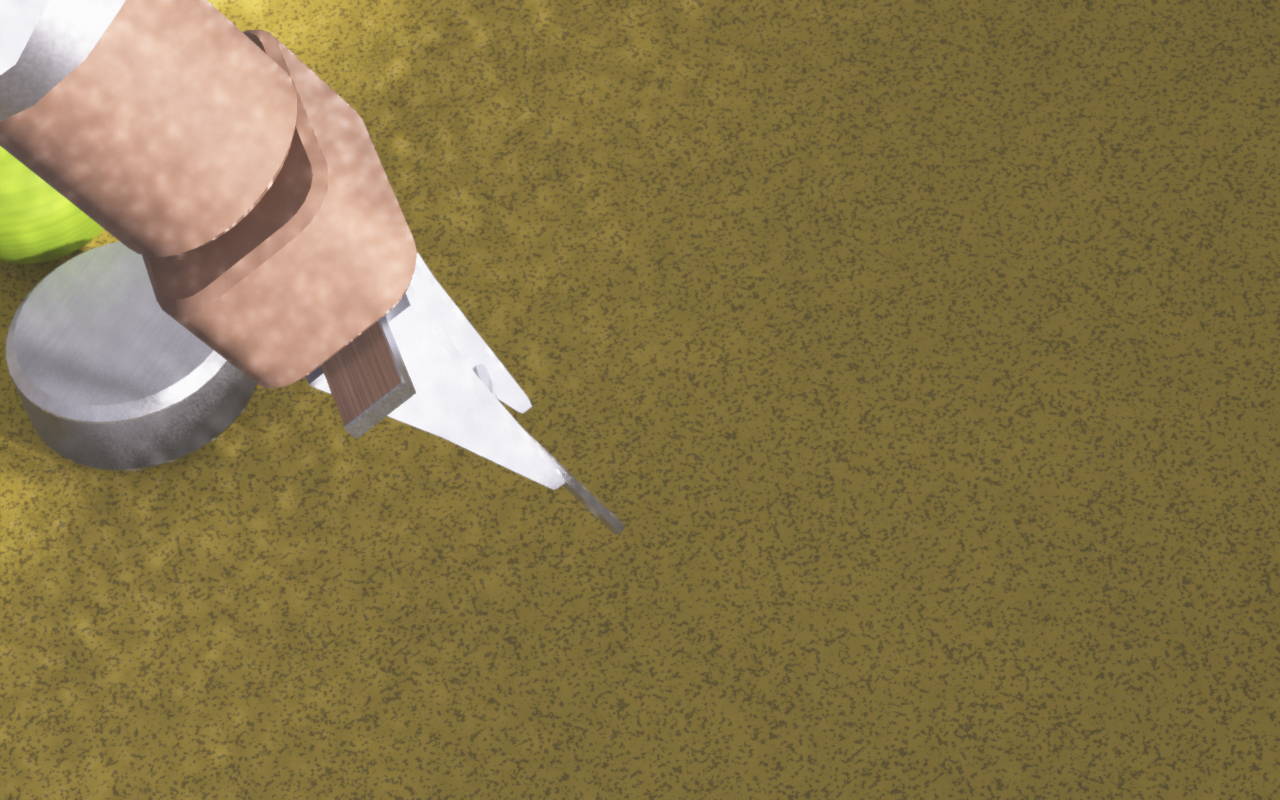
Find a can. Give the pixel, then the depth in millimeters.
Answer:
(117, 368), 1037 millimeters

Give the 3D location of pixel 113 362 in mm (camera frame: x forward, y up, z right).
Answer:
(1039, 13, -181)

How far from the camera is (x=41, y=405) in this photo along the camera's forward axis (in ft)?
3.40

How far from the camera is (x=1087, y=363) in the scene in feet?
3.38

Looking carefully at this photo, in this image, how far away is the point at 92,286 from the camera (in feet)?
3.49

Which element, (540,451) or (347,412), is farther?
(540,451)

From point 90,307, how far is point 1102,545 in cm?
36.0

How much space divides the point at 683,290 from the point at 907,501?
0.13 m

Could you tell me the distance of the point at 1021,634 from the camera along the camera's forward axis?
963mm

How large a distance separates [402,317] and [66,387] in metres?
0.28

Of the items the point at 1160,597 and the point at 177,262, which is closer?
the point at 177,262

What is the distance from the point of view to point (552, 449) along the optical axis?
103.6cm

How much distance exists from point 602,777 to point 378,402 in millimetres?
227

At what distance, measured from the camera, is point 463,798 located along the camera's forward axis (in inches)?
37.36

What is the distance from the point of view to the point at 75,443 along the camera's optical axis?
104.2cm

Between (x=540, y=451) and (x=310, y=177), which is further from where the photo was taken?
(x=540, y=451)

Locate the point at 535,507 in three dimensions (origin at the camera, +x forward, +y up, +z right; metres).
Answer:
(1.020, -0.036, -0.035)

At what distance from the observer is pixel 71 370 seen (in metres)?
1.04
